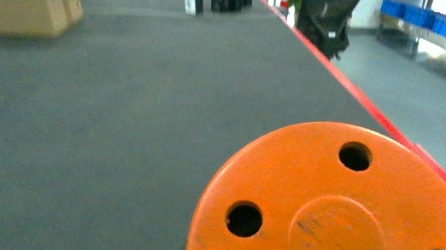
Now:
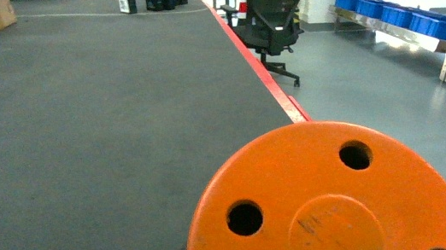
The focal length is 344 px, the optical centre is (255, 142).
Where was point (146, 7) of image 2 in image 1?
[211, 8]
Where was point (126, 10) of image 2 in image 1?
[193, 12]
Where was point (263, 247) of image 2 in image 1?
moved
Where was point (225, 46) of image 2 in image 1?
[313, 67]
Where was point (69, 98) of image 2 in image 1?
[167, 128]
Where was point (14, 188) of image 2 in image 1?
out of view
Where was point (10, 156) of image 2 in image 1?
[127, 213]
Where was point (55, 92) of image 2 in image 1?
[148, 118]
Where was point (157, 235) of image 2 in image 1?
out of view
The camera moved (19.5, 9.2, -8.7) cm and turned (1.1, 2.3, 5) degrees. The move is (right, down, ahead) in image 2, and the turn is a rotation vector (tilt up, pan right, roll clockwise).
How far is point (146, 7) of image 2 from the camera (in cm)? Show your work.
In image 1: (211, 8)
Lens distortion: small
With the camera's turn undone = (211, 8) rotated by (-1.1, -2.3, -5) degrees = (186, 20)
Parallax in x = 186 - 146 = 40 px
Pixels from centre = 186 - 255 = -69 px
Depth = (focal length * move right - pixels from centre * move ahead) / parallax = (344 * 19.5 - (-69) * (-8.7)) / 40 = (6708 - 600.3) / 40 = 6107.7 / 40 = 152.7 cm
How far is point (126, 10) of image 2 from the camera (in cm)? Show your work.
In image 1: (193, 12)
Lens distortion: small
With the camera's turn undone = (193, 12) rotated by (-1.1, -2.3, -5) degrees = (168, 25)
Parallax in x = 168 - 126 = 42 px
Pixels from centre = 168 - 255 = -87 px
Depth = (focal length * move right - pixels from centre * move ahead) / parallax = (344 * 19.5 - (-87) * (-8.7)) / 42 = (6708 - 756.9) / 42 = 5951.1 / 42 = 141.7 cm
